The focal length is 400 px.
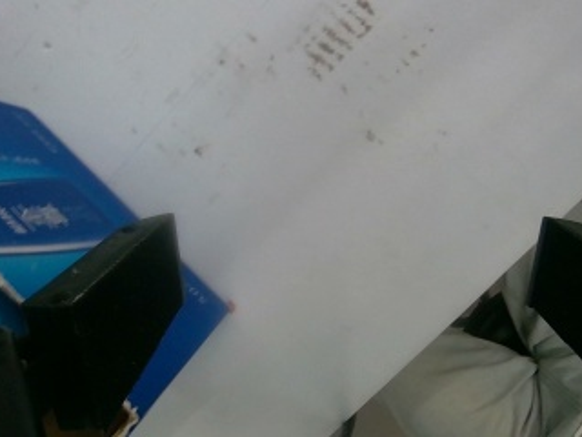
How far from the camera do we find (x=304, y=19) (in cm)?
31.8

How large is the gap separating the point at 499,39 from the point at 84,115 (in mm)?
348

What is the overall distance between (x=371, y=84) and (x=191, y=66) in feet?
0.489

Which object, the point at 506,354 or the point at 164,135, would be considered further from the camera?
the point at 506,354

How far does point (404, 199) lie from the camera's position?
0.324 meters

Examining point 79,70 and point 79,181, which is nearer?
point 79,181

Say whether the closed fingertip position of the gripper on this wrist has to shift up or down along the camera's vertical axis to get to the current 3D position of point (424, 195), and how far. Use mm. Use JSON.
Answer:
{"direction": "up", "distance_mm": 26}

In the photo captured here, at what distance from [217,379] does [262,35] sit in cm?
29.7

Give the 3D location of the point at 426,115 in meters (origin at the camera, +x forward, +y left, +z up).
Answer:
(0.316, -0.111, 0.084)

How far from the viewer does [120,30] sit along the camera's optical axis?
334 millimetres

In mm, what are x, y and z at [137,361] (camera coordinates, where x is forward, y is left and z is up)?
(83, 31, -29)

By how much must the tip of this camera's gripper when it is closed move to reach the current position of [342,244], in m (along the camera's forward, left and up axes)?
(0.219, -0.028, -0.015)

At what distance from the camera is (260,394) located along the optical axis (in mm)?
352

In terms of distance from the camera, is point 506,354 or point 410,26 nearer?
point 410,26

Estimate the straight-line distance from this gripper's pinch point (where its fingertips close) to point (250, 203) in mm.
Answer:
230

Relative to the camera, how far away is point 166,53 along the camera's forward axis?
33.2 centimetres

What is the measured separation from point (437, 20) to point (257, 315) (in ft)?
0.937

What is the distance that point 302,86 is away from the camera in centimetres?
32.3

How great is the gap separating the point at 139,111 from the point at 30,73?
3.90 inches

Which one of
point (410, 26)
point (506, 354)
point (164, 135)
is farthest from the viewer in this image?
point (506, 354)

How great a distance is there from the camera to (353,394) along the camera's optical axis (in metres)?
0.344

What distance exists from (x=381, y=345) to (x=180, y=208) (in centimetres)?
20.8

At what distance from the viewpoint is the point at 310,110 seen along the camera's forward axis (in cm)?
32.4

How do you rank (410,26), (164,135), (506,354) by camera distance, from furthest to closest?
1. (506,354)
2. (164,135)
3. (410,26)

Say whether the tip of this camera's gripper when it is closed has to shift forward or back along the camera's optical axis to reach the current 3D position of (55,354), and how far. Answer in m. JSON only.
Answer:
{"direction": "back", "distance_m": 0.046}

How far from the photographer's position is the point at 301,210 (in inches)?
13.09

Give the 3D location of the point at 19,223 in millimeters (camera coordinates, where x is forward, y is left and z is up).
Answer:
(225, 149, -3)
